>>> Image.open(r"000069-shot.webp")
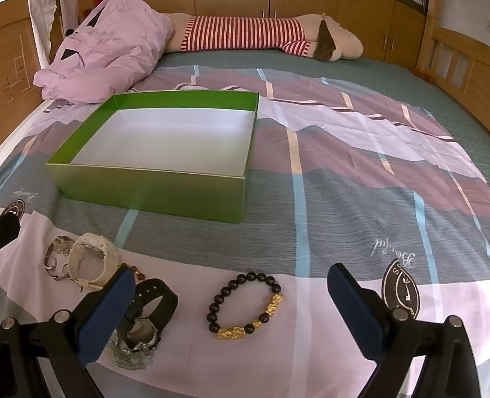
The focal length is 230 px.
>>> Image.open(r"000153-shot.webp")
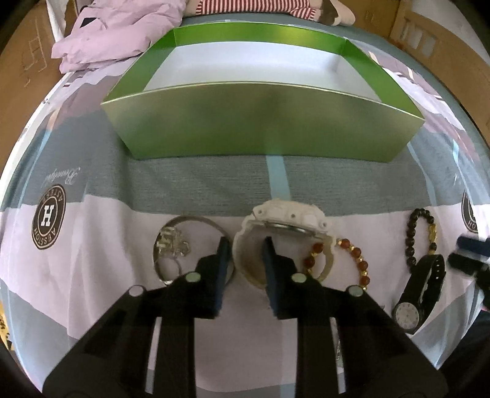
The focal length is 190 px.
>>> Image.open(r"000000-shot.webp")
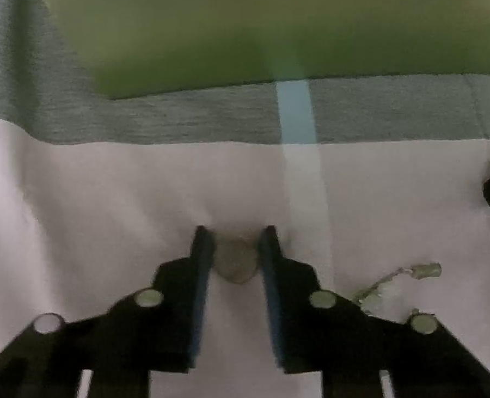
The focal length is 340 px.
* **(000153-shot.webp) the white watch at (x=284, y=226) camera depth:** 3.9 inches
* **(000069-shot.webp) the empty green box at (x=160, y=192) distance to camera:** 9.3 inches
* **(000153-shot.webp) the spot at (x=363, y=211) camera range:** 5.5 inches
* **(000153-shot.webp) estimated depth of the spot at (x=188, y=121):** 4.8 inches
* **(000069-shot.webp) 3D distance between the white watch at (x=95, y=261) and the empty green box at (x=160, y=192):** 4.5 inches
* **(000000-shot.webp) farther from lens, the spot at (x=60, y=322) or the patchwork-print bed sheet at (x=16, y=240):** the patchwork-print bed sheet at (x=16, y=240)
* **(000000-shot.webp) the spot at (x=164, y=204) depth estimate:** 5.1 inches
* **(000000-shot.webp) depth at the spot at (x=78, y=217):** 5.0 inches
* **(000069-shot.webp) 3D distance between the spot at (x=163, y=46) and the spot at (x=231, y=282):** 32.3 inches
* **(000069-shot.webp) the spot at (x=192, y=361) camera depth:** 6.4 inches
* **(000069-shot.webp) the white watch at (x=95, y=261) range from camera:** 8.6 inches
